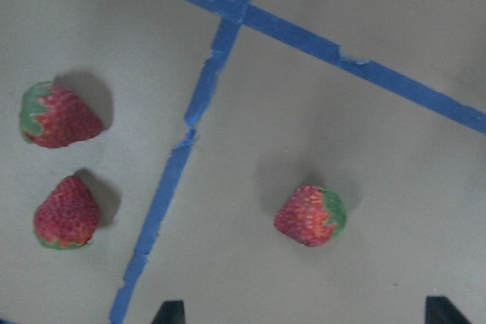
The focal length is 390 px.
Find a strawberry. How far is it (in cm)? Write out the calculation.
Location: (311, 217)
Opposite edges: (295, 239), (332, 192)
Size in the image = sqrt((332 - 295)**2 + (239 - 192)**2) = 60 px
True size ~ 3.1 cm
Depth = focal length * true size / size in the image = 390 * 3.1 / 60 = 20.1 cm
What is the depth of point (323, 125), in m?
0.209
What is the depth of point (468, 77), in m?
0.200
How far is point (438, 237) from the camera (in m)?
0.232
